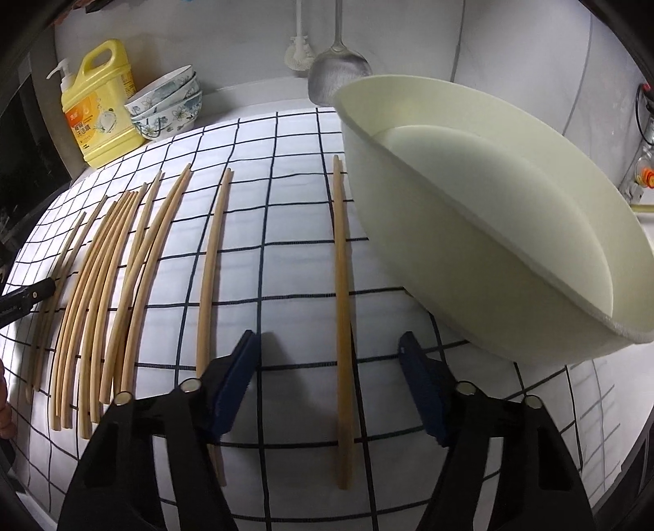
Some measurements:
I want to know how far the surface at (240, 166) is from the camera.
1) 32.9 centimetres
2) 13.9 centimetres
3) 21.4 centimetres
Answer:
3) 21.4 centimetres
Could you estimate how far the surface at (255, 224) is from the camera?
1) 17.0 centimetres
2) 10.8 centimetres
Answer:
1) 17.0 centimetres
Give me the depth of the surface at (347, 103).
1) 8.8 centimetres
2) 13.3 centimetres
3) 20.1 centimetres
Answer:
2) 13.3 centimetres
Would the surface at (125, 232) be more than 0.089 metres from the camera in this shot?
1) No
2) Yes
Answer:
2) Yes
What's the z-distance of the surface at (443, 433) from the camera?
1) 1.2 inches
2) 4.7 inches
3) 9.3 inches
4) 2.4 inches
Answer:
4) 2.4 inches
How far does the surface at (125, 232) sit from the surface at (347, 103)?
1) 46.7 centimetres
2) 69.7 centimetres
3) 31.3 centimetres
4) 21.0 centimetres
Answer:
4) 21.0 centimetres
